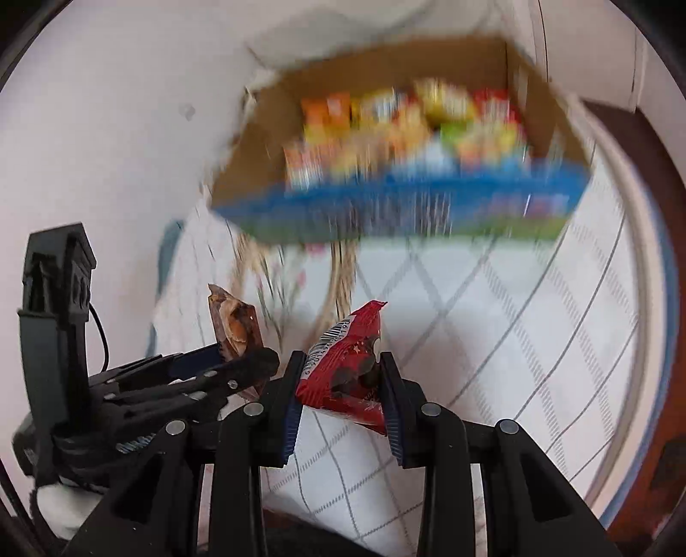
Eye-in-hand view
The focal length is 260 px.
Could you tell me how far apart the point at column 437, row 198 and the white tablecloth at column 535, row 342 really are? Give it in cm. Just the number. 13.6
Could you tell me how far apart the red snack packet at column 347, row 368 and the brown packet at column 233, row 325 really are? Give it in cm. Just the number. 9.4
Could you tell me how far apart the point at column 228, row 118 and the point at column 403, row 89 really are? Give it in cm. Just the number. 126.3
Could you tell me how far apart the point at column 271, row 308 and the point at column 169, row 297 really are? Give it in cm. Just the number. 30.5
Could you tell me how far apart the point at column 229, row 133 and the point at column 323, row 314 really are? Give it in cm. Just the number. 134.3
Is the white tablecloth at column 535, row 342 or is the red snack packet at column 347, row 368 the farther one from the camera? white tablecloth
From this vantage point, how far off is the brown packet at column 233, row 325? Give it in cm. Just the number. 16.1
